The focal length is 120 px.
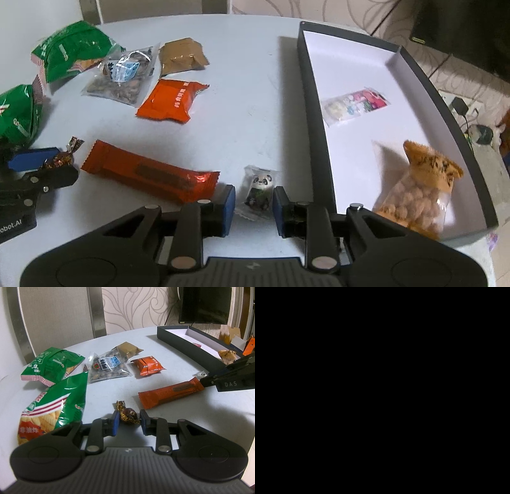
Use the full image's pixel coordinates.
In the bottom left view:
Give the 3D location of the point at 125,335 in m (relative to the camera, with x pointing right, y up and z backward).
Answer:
(-0.008, 0.205, -0.424)

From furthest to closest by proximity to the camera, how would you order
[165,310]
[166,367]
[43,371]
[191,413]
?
[165,310]
[166,367]
[43,371]
[191,413]

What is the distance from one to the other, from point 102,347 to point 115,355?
0.123 metres

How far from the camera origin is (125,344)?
11.52 inches

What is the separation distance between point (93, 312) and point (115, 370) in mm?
342

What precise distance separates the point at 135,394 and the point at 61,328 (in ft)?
1.394

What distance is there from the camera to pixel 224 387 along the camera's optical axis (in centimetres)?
13.1

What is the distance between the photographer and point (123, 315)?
0.530 m

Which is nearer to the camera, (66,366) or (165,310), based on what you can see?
(66,366)

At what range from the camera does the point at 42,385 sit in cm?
24.1

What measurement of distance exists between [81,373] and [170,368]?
0.196 m

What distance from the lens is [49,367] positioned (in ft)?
0.634

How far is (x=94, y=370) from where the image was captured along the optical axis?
0.785ft

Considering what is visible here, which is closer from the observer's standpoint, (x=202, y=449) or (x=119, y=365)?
(x=202, y=449)

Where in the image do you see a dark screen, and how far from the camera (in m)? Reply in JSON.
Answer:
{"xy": [204, 301], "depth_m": 0.565}

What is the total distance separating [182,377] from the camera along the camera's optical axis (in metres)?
0.237

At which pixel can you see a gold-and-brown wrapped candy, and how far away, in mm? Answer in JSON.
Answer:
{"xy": [128, 414], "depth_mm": 158}

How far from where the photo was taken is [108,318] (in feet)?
1.673

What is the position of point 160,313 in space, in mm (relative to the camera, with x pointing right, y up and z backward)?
(198, 458, -607)
